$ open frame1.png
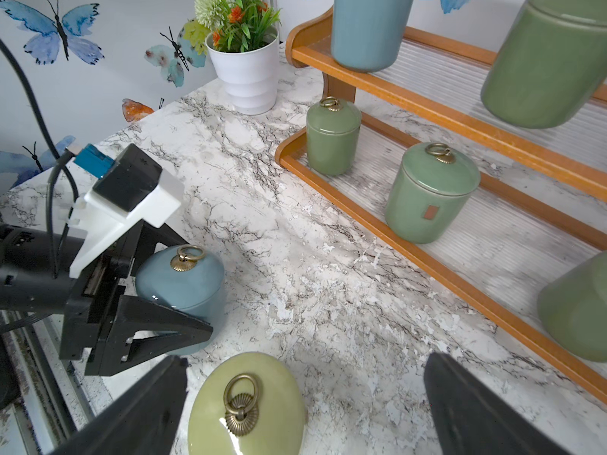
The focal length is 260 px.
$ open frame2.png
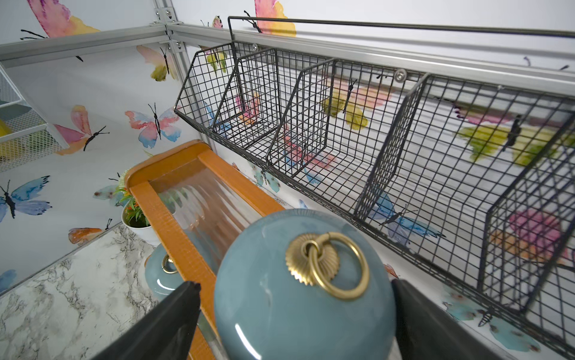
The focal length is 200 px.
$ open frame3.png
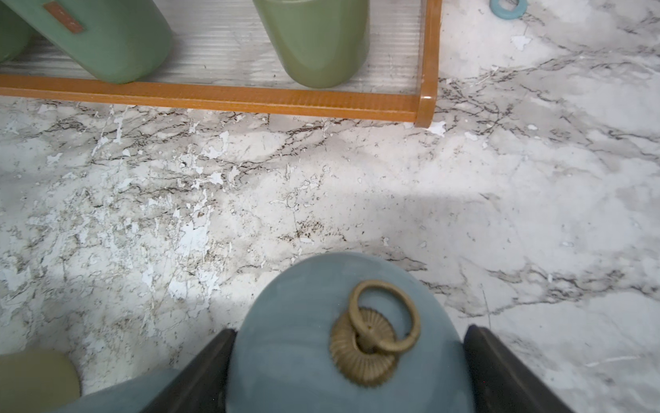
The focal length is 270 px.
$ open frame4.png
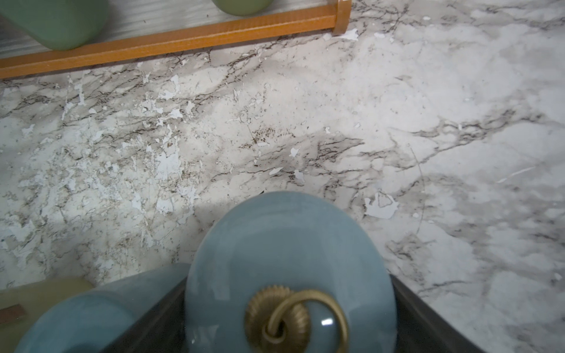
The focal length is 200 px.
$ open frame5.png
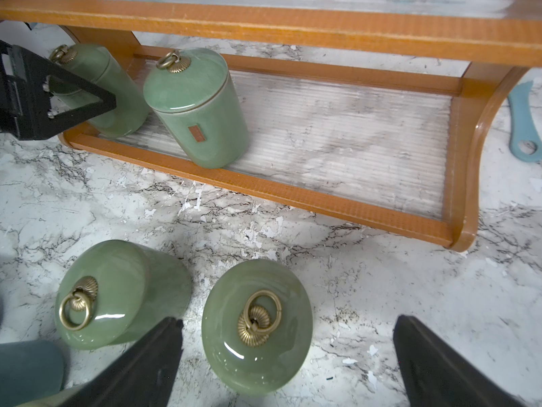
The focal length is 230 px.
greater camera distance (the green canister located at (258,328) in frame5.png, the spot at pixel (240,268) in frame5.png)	The spot at pixel (240,268) in frame5.png
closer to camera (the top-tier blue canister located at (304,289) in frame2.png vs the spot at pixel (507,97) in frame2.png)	The top-tier blue canister located at (304,289) in frame2.png
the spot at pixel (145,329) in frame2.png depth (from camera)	6.7 cm
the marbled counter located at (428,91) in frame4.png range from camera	17.3 cm
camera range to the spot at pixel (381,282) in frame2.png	8.0 cm
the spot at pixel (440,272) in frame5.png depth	20.6 cm
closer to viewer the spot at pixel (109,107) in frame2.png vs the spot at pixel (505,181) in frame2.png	The spot at pixel (505,181) in frame2.png
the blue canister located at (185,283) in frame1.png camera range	21.3 cm
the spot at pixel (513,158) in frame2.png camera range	22.6 cm
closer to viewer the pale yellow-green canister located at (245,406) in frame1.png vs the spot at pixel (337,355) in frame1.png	The pale yellow-green canister located at (245,406) in frame1.png
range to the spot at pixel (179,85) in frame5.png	19.7 cm
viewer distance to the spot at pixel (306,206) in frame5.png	22.9 cm
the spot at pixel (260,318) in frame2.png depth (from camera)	7.0 cm
